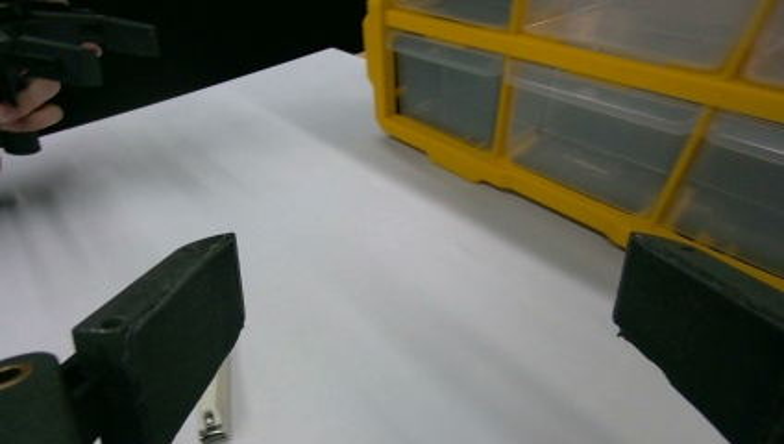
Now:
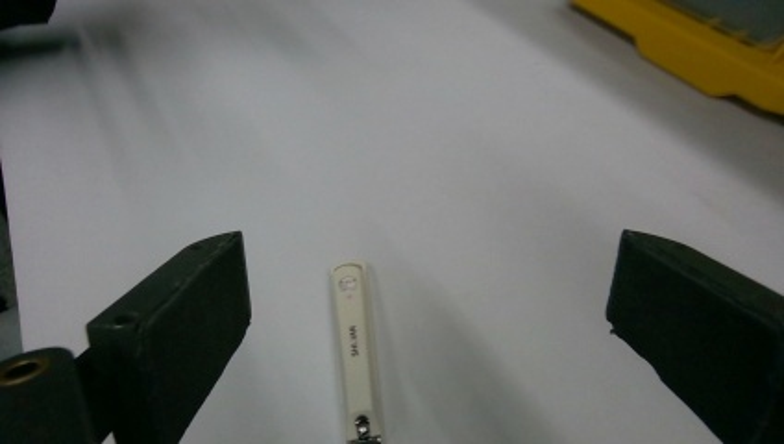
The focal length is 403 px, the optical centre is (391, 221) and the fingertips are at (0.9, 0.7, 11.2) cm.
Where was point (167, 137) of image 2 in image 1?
[83, 261]
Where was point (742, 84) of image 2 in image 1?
[484, 173]
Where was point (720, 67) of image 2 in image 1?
[471, 165]
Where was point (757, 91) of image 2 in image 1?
[492, 177]
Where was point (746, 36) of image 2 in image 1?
[482, 146]
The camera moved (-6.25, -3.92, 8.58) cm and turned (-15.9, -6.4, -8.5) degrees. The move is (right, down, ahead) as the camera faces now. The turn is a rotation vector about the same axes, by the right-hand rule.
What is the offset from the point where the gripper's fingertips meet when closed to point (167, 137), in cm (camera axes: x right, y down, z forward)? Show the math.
Match in image 1: (83, 261)
Lens distortion: small
With the camera's turn undone = (83, 261) rotated by (15.9, 6.4, 8.5) degrees = (148, 109)
Disparity in y = 109 - 137 = -28 px
Pixels from centre = 109 - 221 = -112 px
Depth = (focal length * move down - pixels from centre * move ahead) / disparity = (403 * (-3.92) - (-112) * 8.58) / (-28) = (-1579.76 - (-960.96)) / (-28) = -618.8 / (-28) = 22.1 cm
Right of the camera = (x - centre x) * depth / focal length = (167 - 391) * 22.1 / 403 = -12.3 cm
Down from the camera = (y - centre y) * depth / focal length = (137 - 221) * 22.1 / 403 = -4.6 cm
Offset = (right, down, depth) - fingertips = (-12.3, -4.6, 22.1) - (0.9, 0.7, 11.2) = (-13.2, -5.3, 10.9) cm
Would closing now pinch that exact spot? no
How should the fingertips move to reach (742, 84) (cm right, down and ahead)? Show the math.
Match in image 1: (484, 173)
Lens distortion: small
With the camera's turn undone = (484, 173) rotated by (15.9, 6.4, 8.5) degrees = (557, 69)
Disparity in x = 557 - 742 = -185 px
Pixels from centre = 557 - 391 = 166 px
Depth = (focal length * move right - pixels from centre * move ahead) / disparity = (403 * (-6.25) - 166 * 8.58) / (-185) = (-2518.75 - 1424.28) / (-185) = -3943.03 / (-185) = 21.3 cm
Right of the camera: about 18.7 cm
Down from the camera: about -7.3 cm
Offset = (right, down, depth) - fingertips = (18.7, -7.3, 21.3) - (0.9, 0.7, 11.2) = (17.8, -8.0, 10.1) cm
Would closing now pinch that exact spot? no
